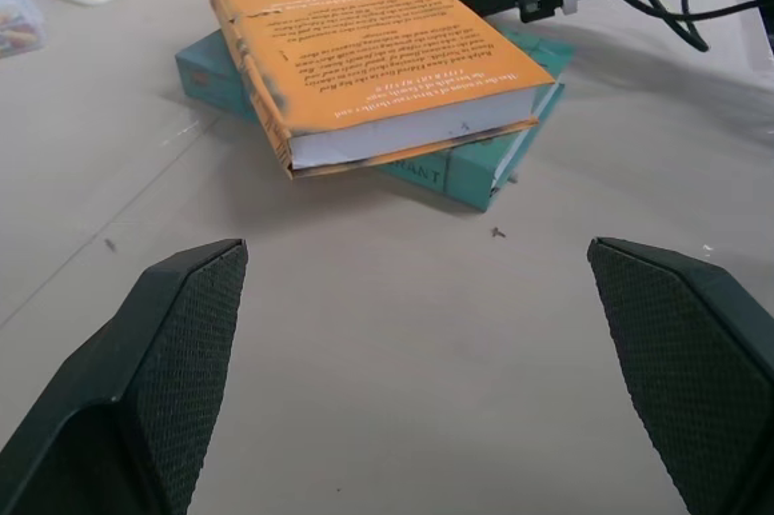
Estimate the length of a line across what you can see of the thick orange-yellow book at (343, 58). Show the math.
Real size ≈ 16.0 cm
Endpoints: (242, 76), (497, 31)
Apparent size = √((497 − 242)² + (76 − 31)²) = 259 px
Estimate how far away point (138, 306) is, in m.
0.07
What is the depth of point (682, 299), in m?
0.07
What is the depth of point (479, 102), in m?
0.28
